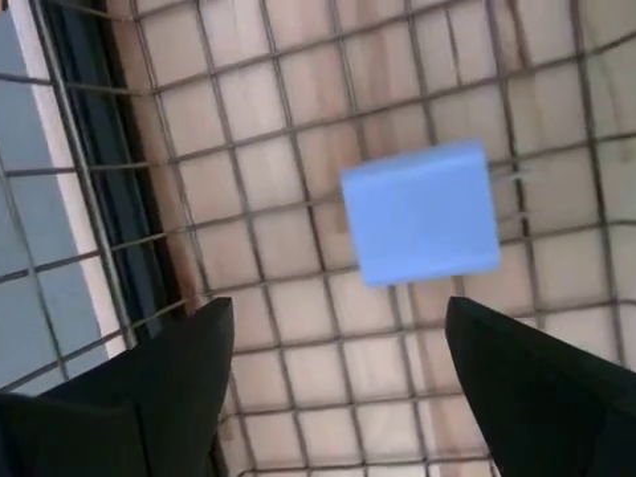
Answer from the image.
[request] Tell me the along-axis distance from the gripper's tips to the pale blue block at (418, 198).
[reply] 3.6 centimeters
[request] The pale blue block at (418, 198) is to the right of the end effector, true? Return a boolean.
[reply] true
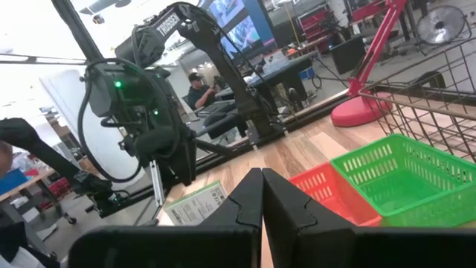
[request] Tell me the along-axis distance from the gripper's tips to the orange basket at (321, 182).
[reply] 23.5 centimeters
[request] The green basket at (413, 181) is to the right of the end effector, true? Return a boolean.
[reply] true
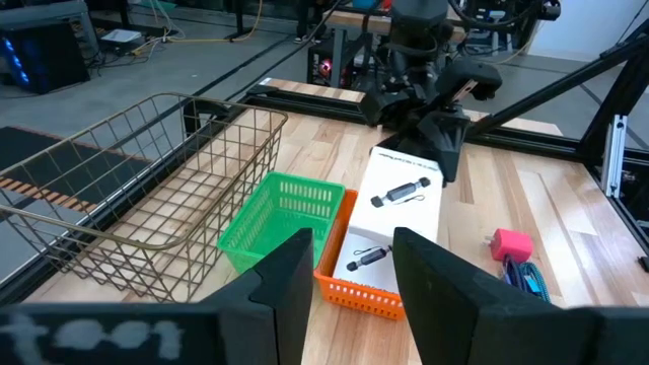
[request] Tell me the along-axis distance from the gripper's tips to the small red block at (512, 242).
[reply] 27.9 centimeters
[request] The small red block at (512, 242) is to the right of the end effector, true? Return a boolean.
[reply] true
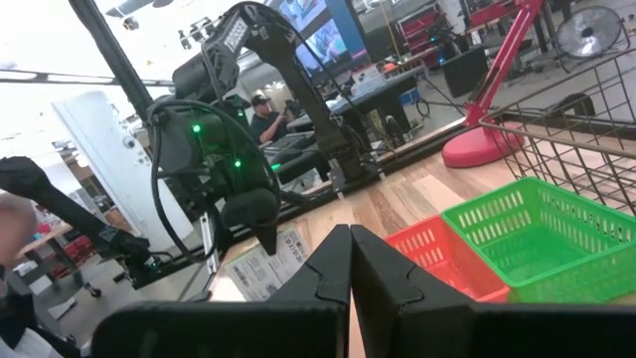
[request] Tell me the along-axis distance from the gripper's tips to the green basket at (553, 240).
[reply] 19.9 centimeters
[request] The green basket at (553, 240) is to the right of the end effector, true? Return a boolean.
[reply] true
